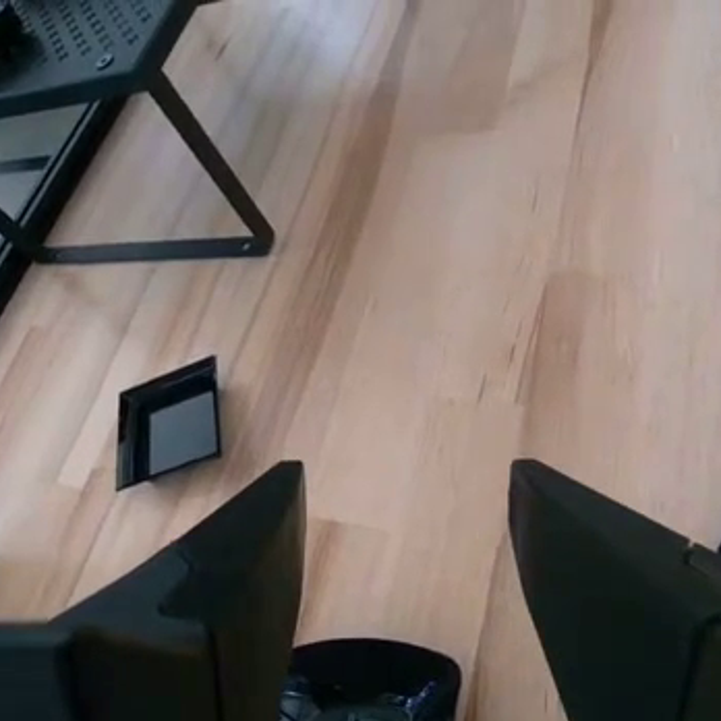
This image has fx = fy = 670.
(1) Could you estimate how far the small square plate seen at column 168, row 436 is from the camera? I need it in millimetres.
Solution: It's roughly 362 mm from the lens.
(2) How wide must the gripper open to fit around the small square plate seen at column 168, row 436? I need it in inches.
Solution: 2.2 in or so.
